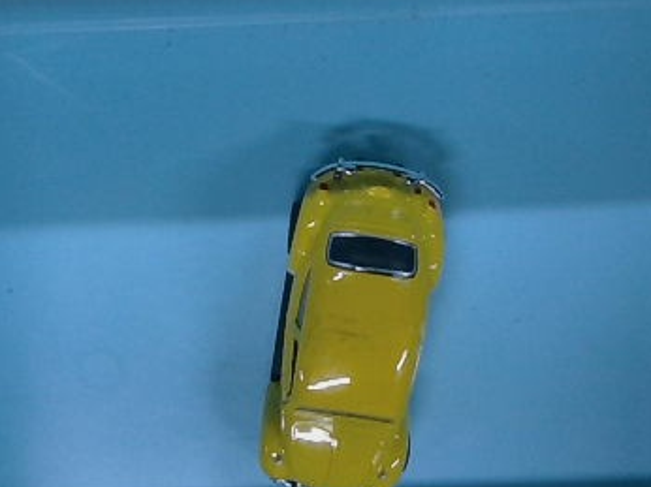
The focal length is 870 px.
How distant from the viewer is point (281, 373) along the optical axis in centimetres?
27.4

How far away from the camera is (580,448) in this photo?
0.295 metres

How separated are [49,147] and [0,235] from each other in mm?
34

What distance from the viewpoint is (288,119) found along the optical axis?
10.43 inches

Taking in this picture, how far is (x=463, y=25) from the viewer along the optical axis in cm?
25.8

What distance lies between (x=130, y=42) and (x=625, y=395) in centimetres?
19.5

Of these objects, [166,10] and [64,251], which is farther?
[64,251]

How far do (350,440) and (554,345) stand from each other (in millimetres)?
76

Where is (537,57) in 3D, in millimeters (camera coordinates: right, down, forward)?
(63, -56, 260)

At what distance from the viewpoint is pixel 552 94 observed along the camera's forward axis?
0.263 m

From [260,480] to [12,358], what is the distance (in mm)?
93

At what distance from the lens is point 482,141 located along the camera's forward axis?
0.267 metres

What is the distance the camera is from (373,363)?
25.2cm

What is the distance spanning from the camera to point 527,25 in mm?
258

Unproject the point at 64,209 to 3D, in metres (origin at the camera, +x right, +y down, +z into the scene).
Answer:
(-0.082, -0.011, 0.272)

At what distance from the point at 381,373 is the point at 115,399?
0.096 m

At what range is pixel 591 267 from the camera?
27.8 centimetres

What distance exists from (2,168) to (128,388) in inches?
3.25

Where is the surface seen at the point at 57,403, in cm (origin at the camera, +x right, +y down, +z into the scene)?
(-9.0, 5.4, 29.2)

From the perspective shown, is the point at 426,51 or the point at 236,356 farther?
the point at 236,356

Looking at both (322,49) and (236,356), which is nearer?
(322,49)
